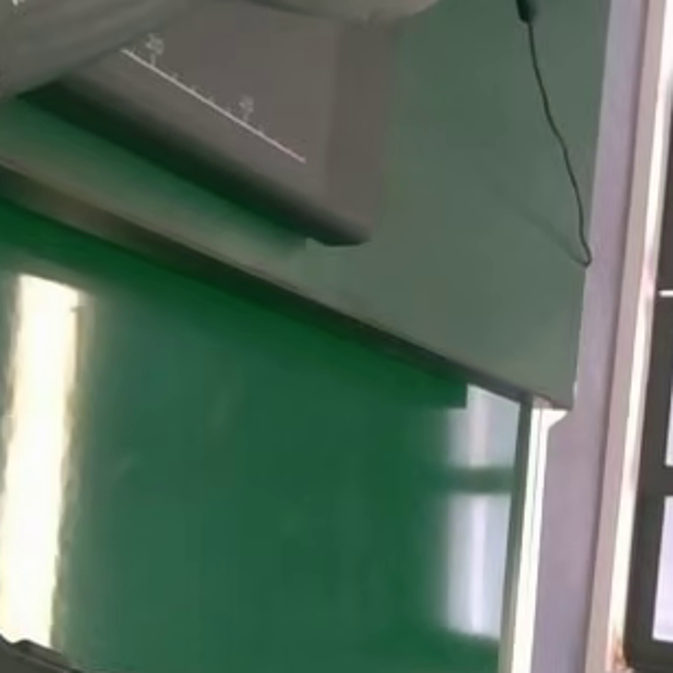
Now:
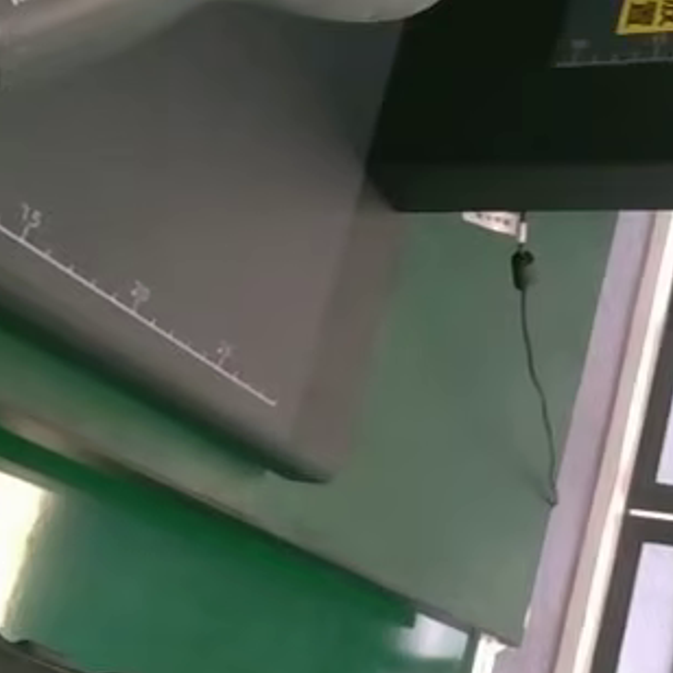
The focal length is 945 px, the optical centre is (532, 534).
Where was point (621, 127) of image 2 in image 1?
out of view
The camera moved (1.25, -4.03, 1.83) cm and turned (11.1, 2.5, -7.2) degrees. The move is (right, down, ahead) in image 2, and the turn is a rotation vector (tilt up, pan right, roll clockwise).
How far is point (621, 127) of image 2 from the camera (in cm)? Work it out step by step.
In image 1: out of view, so can't triangulate
Depth by eye ≈ 42.8 cm
